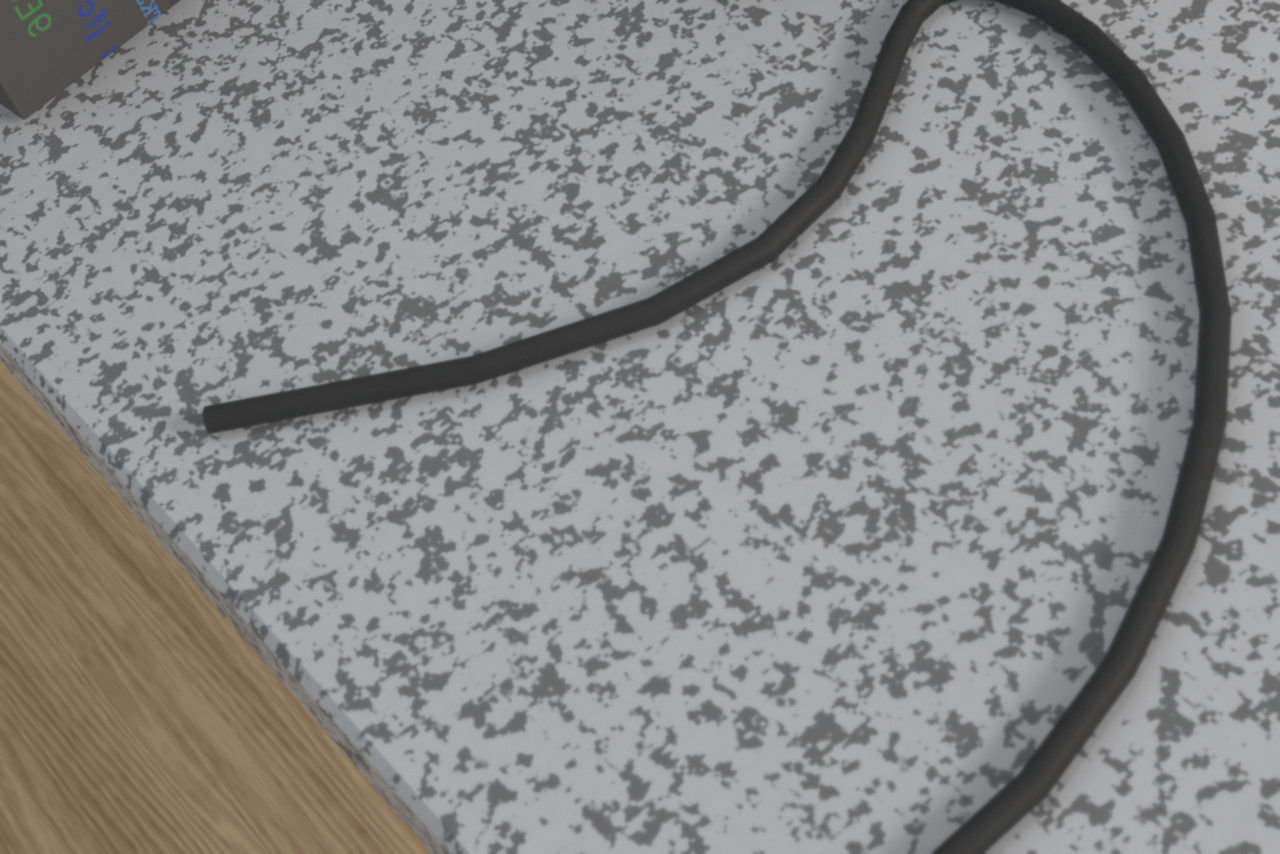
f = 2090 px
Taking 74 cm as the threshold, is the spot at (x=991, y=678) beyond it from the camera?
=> no
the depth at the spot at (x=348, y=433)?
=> 36.9 cm
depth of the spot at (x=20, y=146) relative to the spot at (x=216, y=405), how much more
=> 6.4 cm
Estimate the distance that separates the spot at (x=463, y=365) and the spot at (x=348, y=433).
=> 2.4 cm
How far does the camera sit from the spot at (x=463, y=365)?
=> 36.7 cm
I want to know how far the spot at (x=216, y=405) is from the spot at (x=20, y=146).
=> 10.0 cm
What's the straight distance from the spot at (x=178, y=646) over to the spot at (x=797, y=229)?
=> 102.9 cm
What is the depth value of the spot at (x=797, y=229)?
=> 37.2 cm
